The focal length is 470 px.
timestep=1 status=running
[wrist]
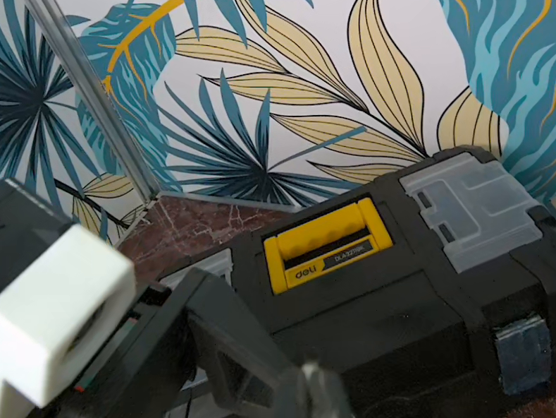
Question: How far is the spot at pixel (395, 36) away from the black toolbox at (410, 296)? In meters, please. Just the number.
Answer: 0.298

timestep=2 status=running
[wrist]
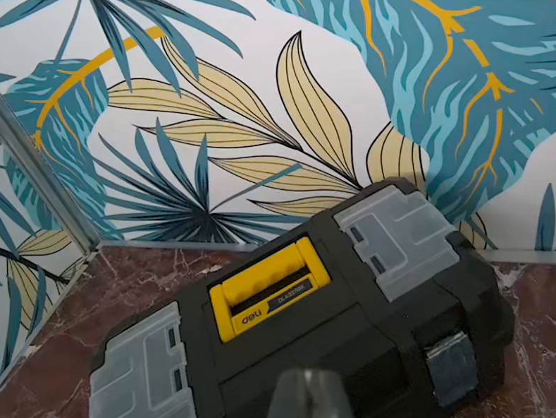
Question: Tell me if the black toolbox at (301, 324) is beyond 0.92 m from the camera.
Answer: no

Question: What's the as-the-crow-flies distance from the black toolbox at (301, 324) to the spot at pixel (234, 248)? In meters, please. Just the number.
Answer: 0.405

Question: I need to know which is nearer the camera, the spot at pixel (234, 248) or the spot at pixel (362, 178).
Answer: spot at pixel (362, 178)

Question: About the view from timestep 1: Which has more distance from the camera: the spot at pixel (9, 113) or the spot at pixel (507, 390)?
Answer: spot at pixel (9, 113)

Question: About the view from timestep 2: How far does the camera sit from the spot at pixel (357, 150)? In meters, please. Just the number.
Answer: 0.661

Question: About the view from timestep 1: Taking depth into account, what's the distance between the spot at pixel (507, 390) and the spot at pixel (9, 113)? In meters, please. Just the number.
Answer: 0.789

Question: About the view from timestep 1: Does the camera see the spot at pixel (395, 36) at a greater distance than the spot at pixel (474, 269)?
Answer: yes

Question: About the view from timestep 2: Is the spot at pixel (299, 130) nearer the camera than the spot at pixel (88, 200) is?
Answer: yes

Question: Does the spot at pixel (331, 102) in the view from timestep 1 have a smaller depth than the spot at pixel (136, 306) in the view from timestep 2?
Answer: yes

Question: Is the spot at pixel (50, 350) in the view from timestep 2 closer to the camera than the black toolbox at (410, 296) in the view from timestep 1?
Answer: no

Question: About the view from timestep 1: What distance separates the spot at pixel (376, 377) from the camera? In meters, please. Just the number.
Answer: 0.413

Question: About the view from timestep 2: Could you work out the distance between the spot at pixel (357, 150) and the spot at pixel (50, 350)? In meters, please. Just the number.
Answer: 0.580

